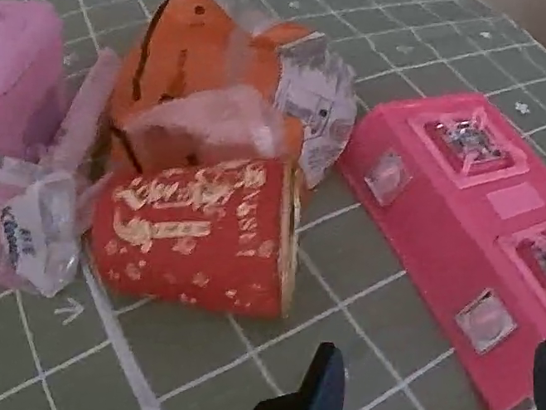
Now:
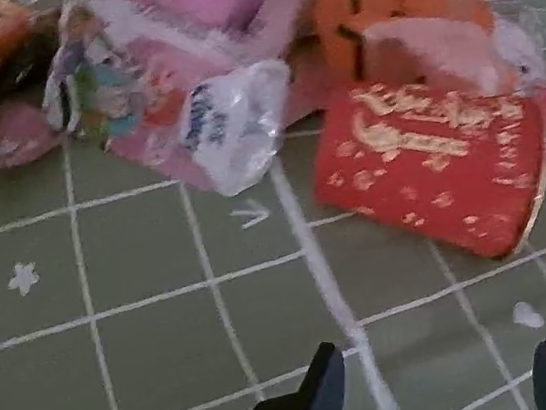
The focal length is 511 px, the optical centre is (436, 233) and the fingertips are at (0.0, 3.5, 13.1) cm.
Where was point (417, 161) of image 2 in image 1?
[169, 248]
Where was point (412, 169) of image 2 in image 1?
[166, 256]
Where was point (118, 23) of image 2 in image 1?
out of view
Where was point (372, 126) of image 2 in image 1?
[130, 222]
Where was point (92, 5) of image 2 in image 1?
out of view
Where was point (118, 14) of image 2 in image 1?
out of view
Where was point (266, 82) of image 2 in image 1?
[52, 195]
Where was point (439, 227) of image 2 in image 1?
[210, 303]
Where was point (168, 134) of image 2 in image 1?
out of view
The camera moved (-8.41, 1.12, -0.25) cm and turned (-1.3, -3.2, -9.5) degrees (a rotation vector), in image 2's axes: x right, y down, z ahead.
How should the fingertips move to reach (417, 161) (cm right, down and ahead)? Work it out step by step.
Match in image 1: (169, 248)
Lens distortion: too large to triangulate
Depth by eye ~ 18.3 cm
Right of the camera = (x - centre x) * depth / focal length = (417 - 436) * 18.3 / 511 = -0.7 cm
Down from the camera = (y - centre y) * depth / focal length = (161 - 233) * 18.3 / 511 = -2.6 cm
From the fingertips = (right, down, depth) - fingertips = (-0.7, -2.6, 18.3) - (0.0, 3.5, 13.1) = (-0.7, -6.1, 5.2) cm
Is that point where the fingertips would close? no
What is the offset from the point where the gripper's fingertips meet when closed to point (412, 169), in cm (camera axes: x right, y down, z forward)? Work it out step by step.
Match in image 1: (166, 256)
Lens distortion: too large to triangulate
Depth by eye ~ 18.4 cm
Right of the camera = (x - centre x) * depth / focal length = (412 - 436) * 18.4 / 511 = -0.9 cm
Down from the camera = (y - centre y) * depth / focal length = (169 - 233) * 18.4 / 511 = -2.3 cm
From the fingertips = (right, down, depth) - fingertips = (-0.9, -2.3, 18.4) - (0.0, 3.5, 13.1) = (-0.9, -5.8, 5.3) cm
Is that point where the fingertips would close? no
